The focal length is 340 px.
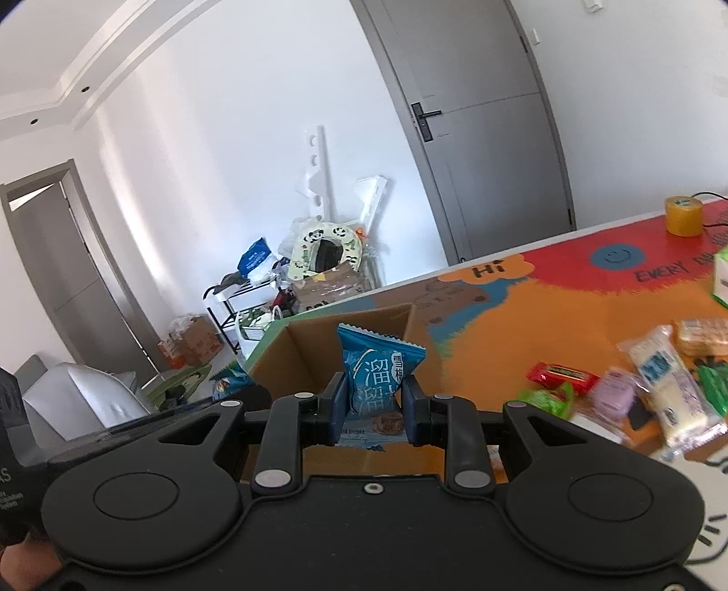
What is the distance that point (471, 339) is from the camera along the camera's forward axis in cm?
40.9

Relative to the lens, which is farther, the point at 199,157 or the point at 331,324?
the point at 199,157

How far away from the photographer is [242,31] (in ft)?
4.853

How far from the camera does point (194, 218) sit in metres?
2.103

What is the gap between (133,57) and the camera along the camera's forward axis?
1.482 m

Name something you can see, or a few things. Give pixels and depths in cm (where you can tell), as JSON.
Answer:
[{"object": "colourful table mat", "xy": [523, 328], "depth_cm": 38.6}, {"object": "white pack", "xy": [669, 387]}, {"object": "blue snack packet", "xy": [375, 368], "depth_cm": 13.8}, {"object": "red bar", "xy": [562, 374], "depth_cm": 27.3}, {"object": "green packet", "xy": [546, 400], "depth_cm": 24.6}, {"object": "tape roll", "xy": [683, 216]}]

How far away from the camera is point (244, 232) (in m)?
2.115

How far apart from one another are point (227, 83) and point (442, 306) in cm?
204.3

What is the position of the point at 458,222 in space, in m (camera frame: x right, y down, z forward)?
(0.502, -0.468, 1.953)

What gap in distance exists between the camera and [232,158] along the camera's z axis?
188.2 cm

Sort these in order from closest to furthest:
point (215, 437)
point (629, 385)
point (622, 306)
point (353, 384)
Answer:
point (215, 437), point (353, 384), point (629, 385), point (622, 306)

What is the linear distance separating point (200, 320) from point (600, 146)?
2.797 metres

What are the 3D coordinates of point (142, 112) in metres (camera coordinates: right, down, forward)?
(-1.664, -1.349, 1.740)

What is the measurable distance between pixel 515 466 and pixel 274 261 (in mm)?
2179

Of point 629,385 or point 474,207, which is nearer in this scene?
point 629,385

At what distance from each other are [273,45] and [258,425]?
2187 millimetres

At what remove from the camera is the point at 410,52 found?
4.948 feet

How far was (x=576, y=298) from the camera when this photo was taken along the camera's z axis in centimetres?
39.2
